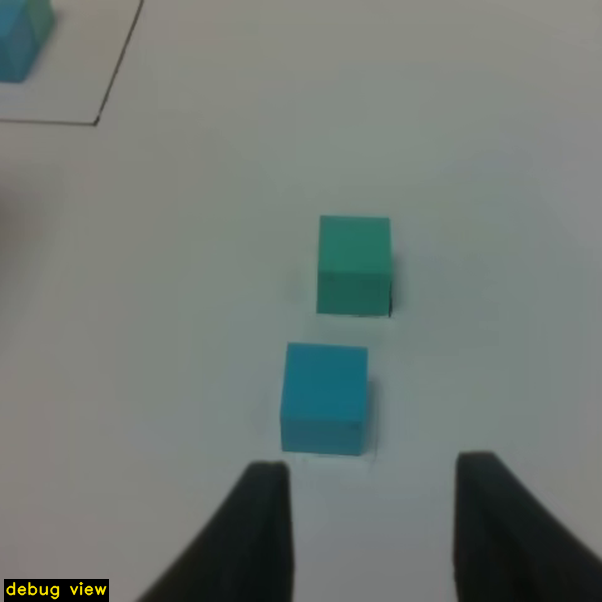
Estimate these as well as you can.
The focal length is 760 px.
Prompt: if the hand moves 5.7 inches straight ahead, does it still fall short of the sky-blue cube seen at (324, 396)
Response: yes

